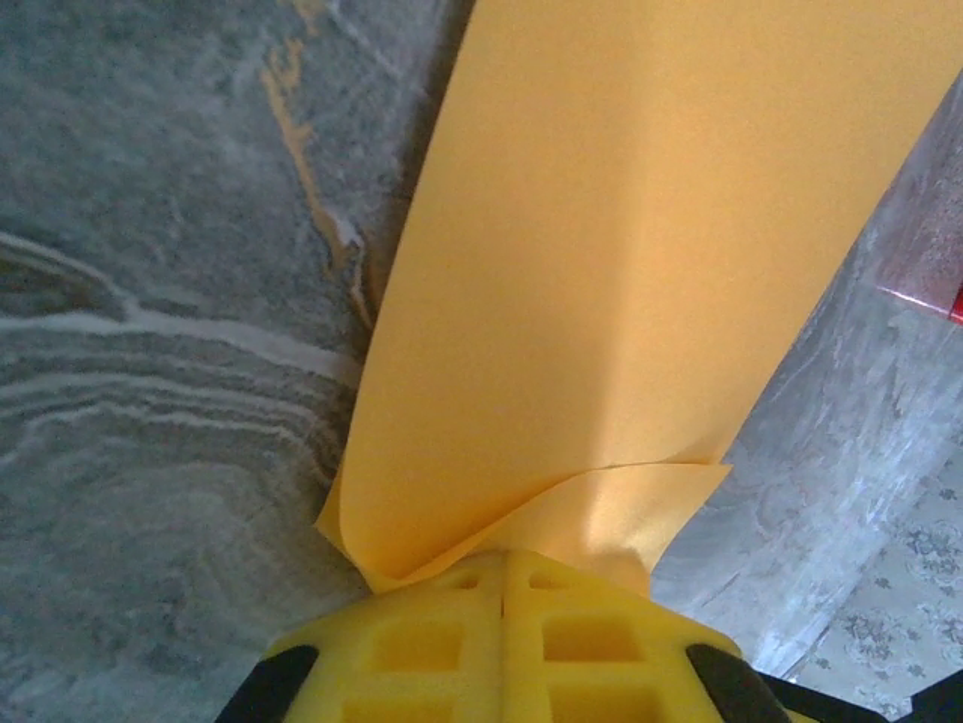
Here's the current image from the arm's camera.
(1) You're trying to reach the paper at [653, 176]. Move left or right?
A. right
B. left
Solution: A. right
